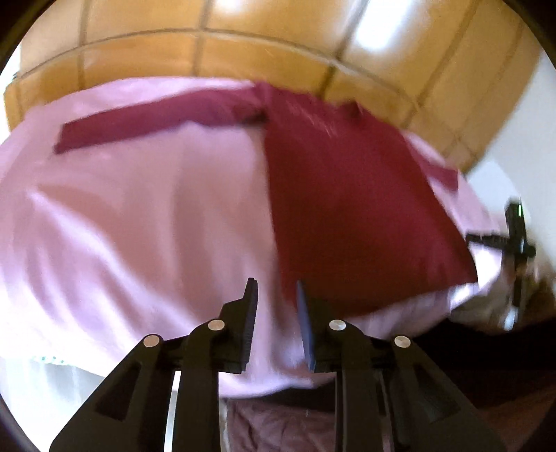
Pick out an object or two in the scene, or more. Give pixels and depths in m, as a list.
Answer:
- wooden panel wall (278, 45): 0.416 m
- pink bedspread (146, 223): 0.210 m

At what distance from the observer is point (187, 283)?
190mm

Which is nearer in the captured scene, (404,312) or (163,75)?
(404,312)

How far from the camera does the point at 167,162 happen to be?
26.7cm

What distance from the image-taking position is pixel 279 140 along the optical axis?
0.337 meters

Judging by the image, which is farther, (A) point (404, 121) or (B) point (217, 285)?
(A) point (404, 121)

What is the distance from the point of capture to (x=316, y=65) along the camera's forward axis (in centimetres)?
48.2

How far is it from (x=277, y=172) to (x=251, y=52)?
0.413 m

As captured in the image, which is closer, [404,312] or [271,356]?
[271,356]

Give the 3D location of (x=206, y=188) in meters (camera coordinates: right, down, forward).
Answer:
(-0.092, -0.053, 0.262)

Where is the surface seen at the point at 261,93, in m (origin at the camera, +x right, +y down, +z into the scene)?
(-0.037, -0.303, 0.403)

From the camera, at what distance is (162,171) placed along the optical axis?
25.5 cm

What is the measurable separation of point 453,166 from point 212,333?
1363 millimetres

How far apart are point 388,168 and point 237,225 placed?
34.5 centimetres

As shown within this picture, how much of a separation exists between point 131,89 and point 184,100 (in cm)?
19.5

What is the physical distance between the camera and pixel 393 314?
0.777 feet

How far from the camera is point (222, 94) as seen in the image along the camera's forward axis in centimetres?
36.7

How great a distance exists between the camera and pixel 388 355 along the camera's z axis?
0.064m
